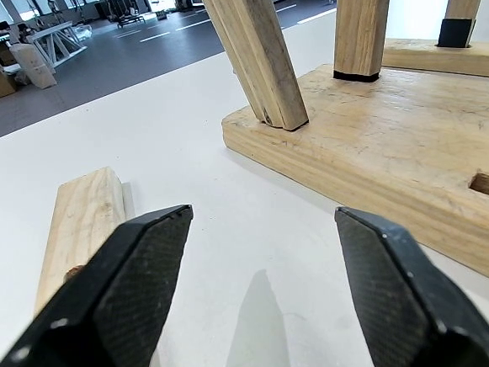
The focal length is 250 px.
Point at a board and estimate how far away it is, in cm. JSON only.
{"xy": [399, 147], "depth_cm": 14.1}
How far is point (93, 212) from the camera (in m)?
0.154
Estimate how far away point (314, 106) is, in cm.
19.7
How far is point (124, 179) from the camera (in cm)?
21.1
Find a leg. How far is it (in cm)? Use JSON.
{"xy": [240, 10], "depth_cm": 12.7}
